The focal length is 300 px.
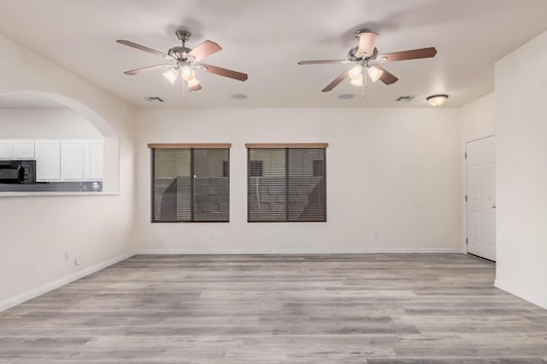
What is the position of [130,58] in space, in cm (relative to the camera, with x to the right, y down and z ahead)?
(-162, -141, 350)

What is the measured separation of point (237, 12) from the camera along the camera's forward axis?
256 cm

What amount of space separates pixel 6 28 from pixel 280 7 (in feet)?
8.50

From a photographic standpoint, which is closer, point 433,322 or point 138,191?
point 433,322

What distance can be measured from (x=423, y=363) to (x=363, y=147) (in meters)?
4.12

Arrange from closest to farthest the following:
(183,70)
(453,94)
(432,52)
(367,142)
(432,52) → (183,70) → (453,94) → (367,142)

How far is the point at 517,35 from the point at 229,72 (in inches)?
114

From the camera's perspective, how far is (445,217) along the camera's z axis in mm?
5459

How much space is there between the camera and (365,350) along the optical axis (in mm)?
2154

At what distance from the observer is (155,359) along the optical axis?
212 centimetres

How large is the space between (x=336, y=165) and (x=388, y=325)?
3.43 meters

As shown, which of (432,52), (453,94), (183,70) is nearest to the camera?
(432,52)

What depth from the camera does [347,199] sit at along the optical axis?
5.56m

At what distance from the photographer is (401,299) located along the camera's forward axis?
315 centimetres

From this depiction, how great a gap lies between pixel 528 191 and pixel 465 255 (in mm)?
2660

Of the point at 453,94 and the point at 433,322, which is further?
the point at 453,94

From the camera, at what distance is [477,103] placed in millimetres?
4963

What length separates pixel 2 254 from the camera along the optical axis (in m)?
3.06

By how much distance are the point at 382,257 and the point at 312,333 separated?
313 centimetres

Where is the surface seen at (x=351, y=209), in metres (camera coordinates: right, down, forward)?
(1.48, 0.51, 5.54)

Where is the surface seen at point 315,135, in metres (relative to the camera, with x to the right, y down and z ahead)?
(0.81, -0.89, 5.63)

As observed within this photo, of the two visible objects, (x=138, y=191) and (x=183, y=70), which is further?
(x=138, y=191)

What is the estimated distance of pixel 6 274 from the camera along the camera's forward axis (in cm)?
310
